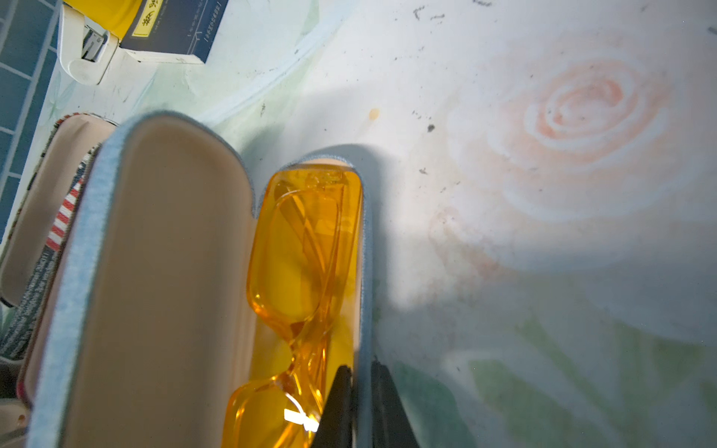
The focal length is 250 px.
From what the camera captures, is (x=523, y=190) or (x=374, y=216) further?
(x=374, y=216)

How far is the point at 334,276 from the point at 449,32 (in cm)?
12.4

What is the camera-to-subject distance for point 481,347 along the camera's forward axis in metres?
0.097

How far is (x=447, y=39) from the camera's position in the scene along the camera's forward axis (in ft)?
0.409

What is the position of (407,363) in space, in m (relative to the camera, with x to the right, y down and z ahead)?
(0.021, 0.053, 0.107)

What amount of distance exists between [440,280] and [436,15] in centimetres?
12.5

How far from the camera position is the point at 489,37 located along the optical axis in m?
0.116

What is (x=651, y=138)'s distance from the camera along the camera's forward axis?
3.42 inches

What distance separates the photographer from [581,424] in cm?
8.2

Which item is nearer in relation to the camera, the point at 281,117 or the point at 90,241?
the point at 90,241

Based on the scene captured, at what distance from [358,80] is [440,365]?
140 millimetres

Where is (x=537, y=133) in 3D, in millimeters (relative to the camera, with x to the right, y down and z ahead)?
(72, -36, 101)

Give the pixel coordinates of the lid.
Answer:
[163, 252]

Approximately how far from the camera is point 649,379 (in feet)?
0.254

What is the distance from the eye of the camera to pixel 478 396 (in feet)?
0.312

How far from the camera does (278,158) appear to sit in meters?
0.158

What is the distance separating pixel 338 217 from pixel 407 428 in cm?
7.0

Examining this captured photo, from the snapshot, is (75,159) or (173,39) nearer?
(75,159)
